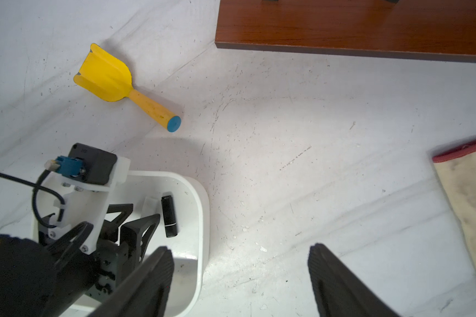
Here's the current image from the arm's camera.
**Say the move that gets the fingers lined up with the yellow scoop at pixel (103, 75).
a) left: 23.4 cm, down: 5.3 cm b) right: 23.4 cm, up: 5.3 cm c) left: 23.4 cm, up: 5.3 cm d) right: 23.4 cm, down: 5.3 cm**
c

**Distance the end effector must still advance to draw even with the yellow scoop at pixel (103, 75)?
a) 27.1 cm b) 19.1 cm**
a

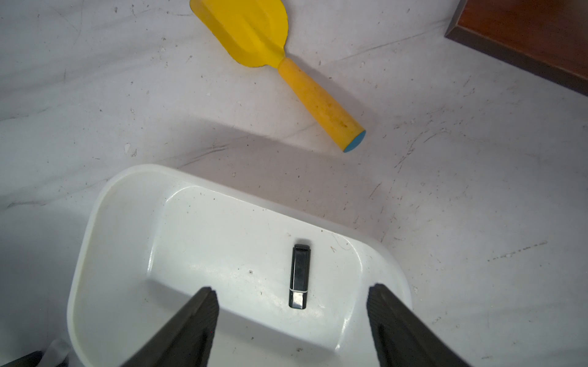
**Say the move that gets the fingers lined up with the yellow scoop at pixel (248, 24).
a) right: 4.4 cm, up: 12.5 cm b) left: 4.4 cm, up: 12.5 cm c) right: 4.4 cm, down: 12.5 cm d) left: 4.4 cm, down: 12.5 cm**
b

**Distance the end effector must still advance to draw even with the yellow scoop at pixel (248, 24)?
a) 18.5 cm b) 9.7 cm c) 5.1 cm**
a

